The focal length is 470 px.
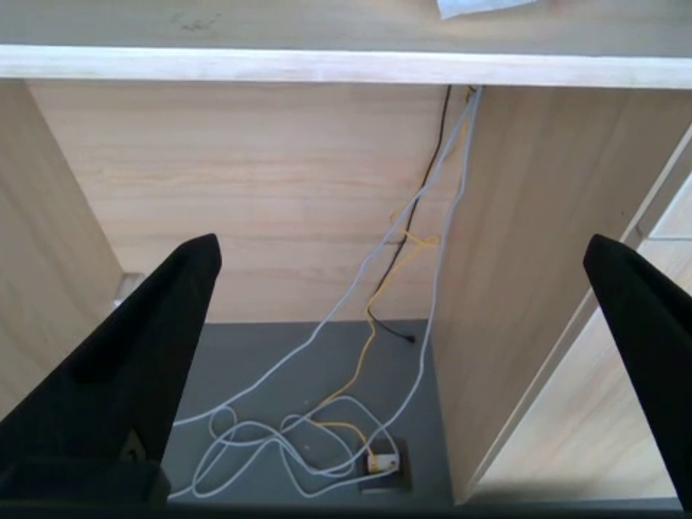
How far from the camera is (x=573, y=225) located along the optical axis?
526 mm

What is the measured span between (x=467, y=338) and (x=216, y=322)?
0.717 metres

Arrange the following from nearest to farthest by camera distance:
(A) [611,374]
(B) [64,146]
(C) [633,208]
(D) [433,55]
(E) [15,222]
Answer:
(D) [433,55] < (C) [633,208] < (A) [611,374] < (E) [15,222] < (B) [64,146]

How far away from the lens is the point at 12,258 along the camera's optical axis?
31.90 inches

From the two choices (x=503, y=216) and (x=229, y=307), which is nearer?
(x=503, y=216)

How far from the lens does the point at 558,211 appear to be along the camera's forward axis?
558 mm

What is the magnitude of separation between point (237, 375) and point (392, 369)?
39.7 cm

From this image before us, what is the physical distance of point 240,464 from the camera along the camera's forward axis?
1.109 m

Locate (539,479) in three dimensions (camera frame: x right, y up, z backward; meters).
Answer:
(0.337, -0.383, -0.818)

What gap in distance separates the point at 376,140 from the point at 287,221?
279mm

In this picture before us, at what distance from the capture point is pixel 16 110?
82.7cm

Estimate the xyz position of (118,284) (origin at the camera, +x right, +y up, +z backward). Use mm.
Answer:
(-525, -61, -1157)

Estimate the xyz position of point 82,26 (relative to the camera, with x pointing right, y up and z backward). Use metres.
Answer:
(-0.119, 0.106, -0.230)

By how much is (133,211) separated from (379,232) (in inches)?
20.72

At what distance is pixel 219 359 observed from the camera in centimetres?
127.6

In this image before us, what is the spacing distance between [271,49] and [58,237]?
0.879 m

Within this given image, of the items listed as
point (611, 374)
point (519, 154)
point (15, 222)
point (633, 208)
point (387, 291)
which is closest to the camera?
point (633, 208)

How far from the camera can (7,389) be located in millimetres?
805

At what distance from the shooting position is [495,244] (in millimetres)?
771

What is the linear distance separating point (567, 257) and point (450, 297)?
53.2 cm

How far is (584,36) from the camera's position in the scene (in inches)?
8.79

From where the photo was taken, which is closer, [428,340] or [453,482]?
[453,482]

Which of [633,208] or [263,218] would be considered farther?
[263,218]
